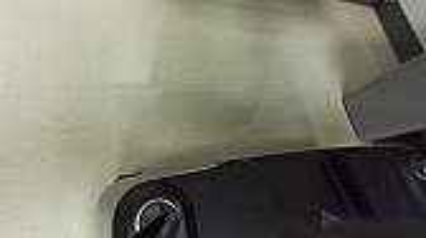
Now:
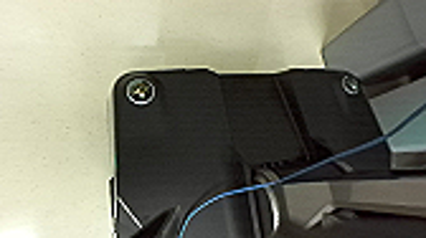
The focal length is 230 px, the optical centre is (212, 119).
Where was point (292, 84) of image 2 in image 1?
[355, 173]
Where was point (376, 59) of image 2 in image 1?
[417, 118]
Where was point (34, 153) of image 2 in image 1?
out of view
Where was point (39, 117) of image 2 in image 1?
out of view
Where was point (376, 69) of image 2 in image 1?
[416, 129]
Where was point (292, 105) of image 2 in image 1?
[358, 201]
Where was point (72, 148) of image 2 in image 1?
out of view
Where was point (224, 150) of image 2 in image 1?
out of view
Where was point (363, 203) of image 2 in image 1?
out of view
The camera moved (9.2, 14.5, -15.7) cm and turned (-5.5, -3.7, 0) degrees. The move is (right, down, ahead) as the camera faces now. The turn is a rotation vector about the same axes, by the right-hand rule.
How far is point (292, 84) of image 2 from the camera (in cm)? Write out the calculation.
Match in image 1: (355, 173)
Lens distortion: small
Without the rotation = (355, 173) rotated by (5.5, 3.7, 0) degrees = (374, 152)
Disparity in x = 374 - 292 = 82 px
Pixels from centre = 374 - 212 = 162 px
Depth = (focal length * move right - pixels from centre * move ahead) / disparity = (230 * 9.2 - 162 * (-15.7)) / 82 = (2116 - (-2543.4)) / 82 = 4659.4 / 82 = 56.8 cm
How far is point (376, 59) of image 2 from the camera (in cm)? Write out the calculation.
Match in image 1: (417, 118)
Lens distortion: small
Without the rotation = (417, 118) rotated by (5.5, 3.7, 0) degrees = (447, 95)
Disparity in x = 447 - 376 = 71 px
Pixels from centre = 447 - 212 = 235 px
Depth = (focal length * move right - pixels from centre * move ahead) / disparity = (230 * 9.2 - 235 * (-15.7)) / 71 = (2116 - (-3689.5)) / 71 = 5805.5 / 71 = 81.8 cm
